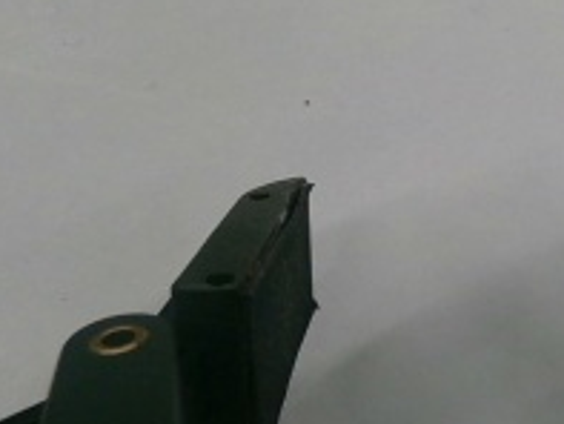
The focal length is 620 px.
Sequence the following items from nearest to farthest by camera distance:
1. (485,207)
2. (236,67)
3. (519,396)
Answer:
(519,396)
(485,207)
(236,67)

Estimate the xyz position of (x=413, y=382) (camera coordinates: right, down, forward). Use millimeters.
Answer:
(24, 31, 113)

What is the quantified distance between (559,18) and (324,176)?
85mm

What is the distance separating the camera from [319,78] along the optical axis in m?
0.166

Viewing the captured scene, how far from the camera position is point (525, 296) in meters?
0.118

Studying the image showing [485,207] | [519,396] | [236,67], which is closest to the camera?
[519,396]

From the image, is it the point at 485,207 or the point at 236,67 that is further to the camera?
the point at 236,67

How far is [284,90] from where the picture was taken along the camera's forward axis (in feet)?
0.540

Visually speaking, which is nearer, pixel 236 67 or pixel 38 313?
pixel 38 313

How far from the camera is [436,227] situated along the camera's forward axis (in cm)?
13.1

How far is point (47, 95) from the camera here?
0.584 ft

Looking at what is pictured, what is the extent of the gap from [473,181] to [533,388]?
0.049m

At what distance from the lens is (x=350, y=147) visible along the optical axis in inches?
5.88

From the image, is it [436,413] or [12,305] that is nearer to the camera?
[436,413]

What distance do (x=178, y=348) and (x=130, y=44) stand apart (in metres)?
0.134

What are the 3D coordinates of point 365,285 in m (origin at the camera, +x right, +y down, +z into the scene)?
(0.017, 0.015, 0.127)

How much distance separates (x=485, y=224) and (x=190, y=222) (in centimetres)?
6.5

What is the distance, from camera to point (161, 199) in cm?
15.0

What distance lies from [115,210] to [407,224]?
0.066 meters

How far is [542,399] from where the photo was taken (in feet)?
0.348

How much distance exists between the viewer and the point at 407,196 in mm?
138

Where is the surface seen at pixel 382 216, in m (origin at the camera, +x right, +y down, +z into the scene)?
(0.022, 0.001, 0.136)

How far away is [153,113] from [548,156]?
0.327ft
